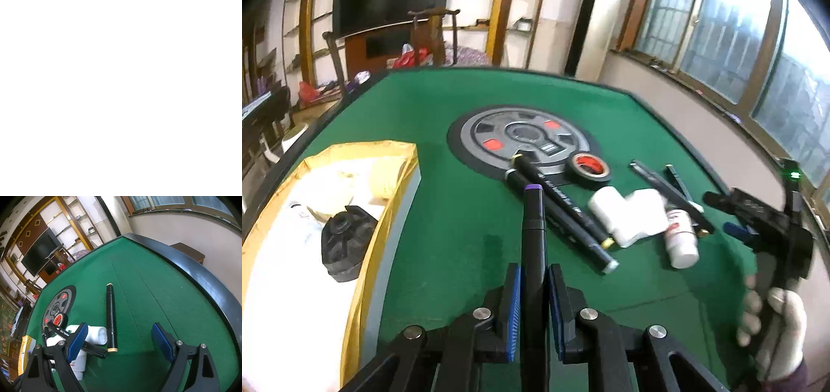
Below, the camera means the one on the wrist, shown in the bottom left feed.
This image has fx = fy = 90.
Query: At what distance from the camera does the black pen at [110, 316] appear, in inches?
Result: 5.9 inches
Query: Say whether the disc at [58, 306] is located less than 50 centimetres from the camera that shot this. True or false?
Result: true
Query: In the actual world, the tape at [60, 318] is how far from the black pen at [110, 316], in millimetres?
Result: 152 millimetres
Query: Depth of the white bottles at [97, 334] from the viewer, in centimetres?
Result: 12.0 centimetres
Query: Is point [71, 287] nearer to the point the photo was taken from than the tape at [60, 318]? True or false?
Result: false
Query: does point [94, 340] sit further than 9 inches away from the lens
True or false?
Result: false
